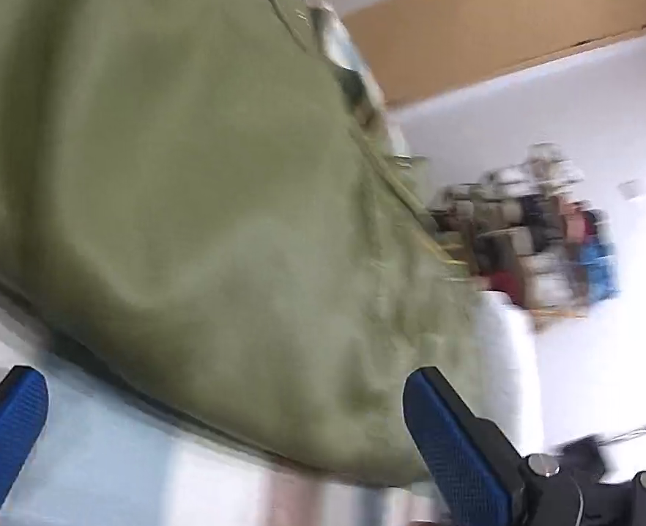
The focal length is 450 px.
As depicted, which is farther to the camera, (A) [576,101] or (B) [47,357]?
(A) [576,101]

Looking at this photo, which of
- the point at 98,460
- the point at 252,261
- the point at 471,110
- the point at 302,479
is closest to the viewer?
the point at 98,460

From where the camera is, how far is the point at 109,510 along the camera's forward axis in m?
0.107

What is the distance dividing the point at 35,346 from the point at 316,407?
10.9cm

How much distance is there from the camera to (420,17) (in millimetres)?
1925

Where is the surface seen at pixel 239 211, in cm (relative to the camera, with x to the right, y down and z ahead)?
(-2.6, -1.6, 14.2)

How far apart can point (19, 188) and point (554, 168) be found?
1.804 meters

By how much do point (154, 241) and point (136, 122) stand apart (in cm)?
3.4

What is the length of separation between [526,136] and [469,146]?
30.5cm

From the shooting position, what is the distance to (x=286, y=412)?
161 mm

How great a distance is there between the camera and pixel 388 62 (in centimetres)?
215.1

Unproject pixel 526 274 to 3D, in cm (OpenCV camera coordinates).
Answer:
(70.2, 4.0, 144.4)

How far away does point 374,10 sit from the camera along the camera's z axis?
74.73 inches

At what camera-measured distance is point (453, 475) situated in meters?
0.087

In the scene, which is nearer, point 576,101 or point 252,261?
point 252,261

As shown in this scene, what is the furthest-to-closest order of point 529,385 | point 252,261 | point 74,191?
point 529,385 > point 252,261 > point 74,191

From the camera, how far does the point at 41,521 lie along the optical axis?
86 mm

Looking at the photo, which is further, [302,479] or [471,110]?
[471,110]

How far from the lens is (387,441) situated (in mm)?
227

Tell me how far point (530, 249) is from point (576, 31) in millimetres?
1376

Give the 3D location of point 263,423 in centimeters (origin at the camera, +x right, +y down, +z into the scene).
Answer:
(-2.0, 5.7, 15.4)

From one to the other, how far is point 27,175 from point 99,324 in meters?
0.039

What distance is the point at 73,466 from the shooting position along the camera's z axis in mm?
101
